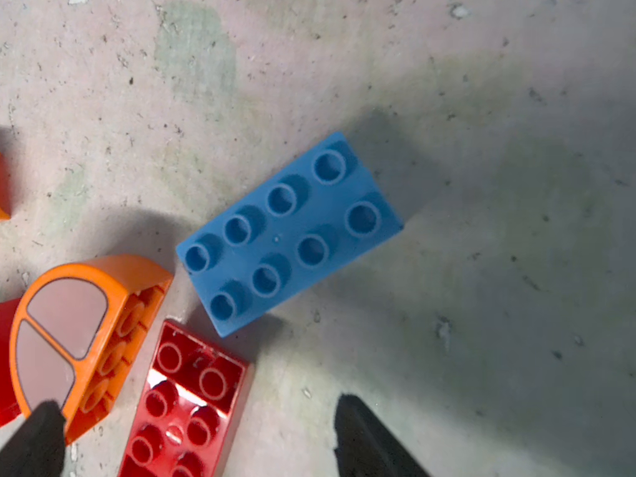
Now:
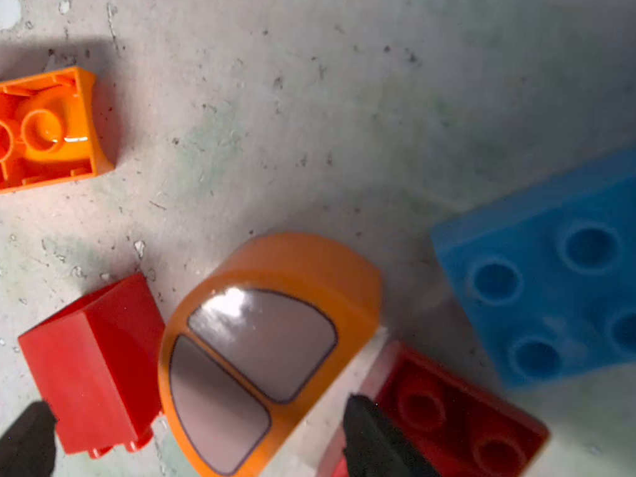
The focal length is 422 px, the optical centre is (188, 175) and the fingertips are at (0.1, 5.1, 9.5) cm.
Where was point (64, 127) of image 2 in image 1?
out of view
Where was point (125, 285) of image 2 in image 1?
[7, 303]
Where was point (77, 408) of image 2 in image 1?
out of view
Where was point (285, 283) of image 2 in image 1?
[79, 270]
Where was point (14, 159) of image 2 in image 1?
out of view
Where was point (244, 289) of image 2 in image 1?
[57, 278]
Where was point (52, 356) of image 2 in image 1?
out of view
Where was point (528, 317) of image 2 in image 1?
[214, 279]
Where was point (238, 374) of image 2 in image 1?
[55, 343]
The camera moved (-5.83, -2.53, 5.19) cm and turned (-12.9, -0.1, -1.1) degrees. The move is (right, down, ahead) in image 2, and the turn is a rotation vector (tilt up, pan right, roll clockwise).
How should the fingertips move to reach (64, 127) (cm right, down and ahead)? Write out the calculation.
Match in image 1: out of view, so can't triangulate
Depth by eye ≈ 13.2 cm
Right of the camera = (x - centre x) × depth / focal length = (64 - 188) × 13.2 / 422 = -3.9 cm
Down from the camera = (y - centre y) × depth / focal length = (127 - 175) × 13.2 / 422 = -1.5 cm
From the fingertips = (right, down, depth) - fingertips = (-3.9, -1.5, 13.2) - (0.1, 5.1, 9.5) = (-4.0, -6.6, 3.7) cm
Between the fingers? no
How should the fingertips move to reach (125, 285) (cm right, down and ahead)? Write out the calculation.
Match in image 1: (7, 303)
Lens distortion: small
Corrected for the turn = (7, 303) rotated by (12.9, 0.1, 1.1) degrees = (14, 201)
Shift in x = 14 - 125 = -111 px
Pixels from centre = 14 - 188 = -174 px
Depth = (focal length × move right - pixels from centre × move ahead) / shift = (422 × (-5.83) - (-174) × 5.19) / (-111) = (-2460.26 - (-903.06)) / (-111) = -1557.2 / (-111) = 14.0 cm
Right of the camera ≈ -2.1 cm
Down from the camera ≈ 3.4 cm
From the fingertips = (right, down, depth) - fingertips = (-2.1, 3.4, 14.0) - (0.1, 5.1, 9.5) = (-2.2, -1.7, 4.5) cm
Between the fingers? no
